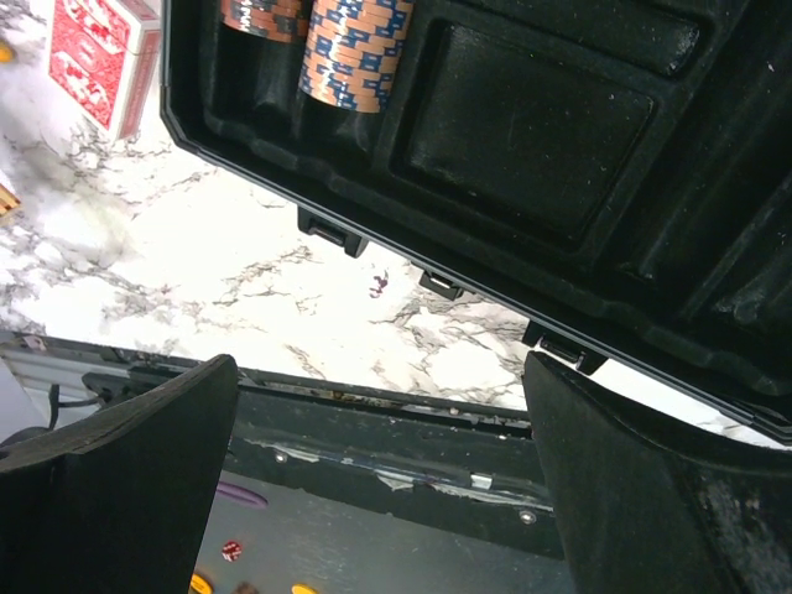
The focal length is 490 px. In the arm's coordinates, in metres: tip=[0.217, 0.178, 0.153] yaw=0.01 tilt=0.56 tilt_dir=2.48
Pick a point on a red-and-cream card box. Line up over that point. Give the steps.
Red-and-cream card box: at (103, 48)
Where the gripper would land: (464, 263)
Gap right in the picture ~ -0.248 m
Gap up in the picture ~ 0.080 m
Picture right, in the arm's axes = (cos(yaw), sin(yaw)) = (cos(0.01), sin(0.01)) = (1.000, 0.010)
Picture up, in the arm's axes = (-sin(yaw), cos(yaw)) = (-0.010, 1.000)
Move = gap right * picture right + gap up * picture up = -0.248 * (1.000, 0.010) + 0.080 * (-0.010, 1.000) = (-0.249, 0.078) m
New position = tip + move = (0.217, 0.178) + (-0.249, 0.078) = (-0.032, 0.256) m
Distance to move = sqrt((-0.249)**2 + 0.078**2) = 0.261 m
Lined up already (within 0.02 m)? 0.261 >= 0.02, so no
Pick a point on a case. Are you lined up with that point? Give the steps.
Case: at (576, 160)
Where the gripper would land: (464, 263)
Gap right in the picture ~ 0.033 m
Gap up in the picture ~ 0.037 m
Picture right, in the arm's axes = (cos(yaw), sin(yaw)) = (cos(0.01), sin(0.01)) = (1.000, 0.010)
Picture up, in the arm's axes = (-sin(yaw), cos(yaw)) = (-0.010, 1.000)
Move = gap right * picture right + gap up * picture up = 0.033 * (1.000, 0.010) + 0.037 * (-0.010, 1.000) = (0.033, 0.037) m
New position = tip + move = (0.217, 0.178) + (0.033, 0.037) = (0.250, 0.215) m
Distance to move = sqrt(0.033**2 + 0.037**2) = 0.050 m
Lined up (within 0.02 m)? 0.050 >= 0.02, so no
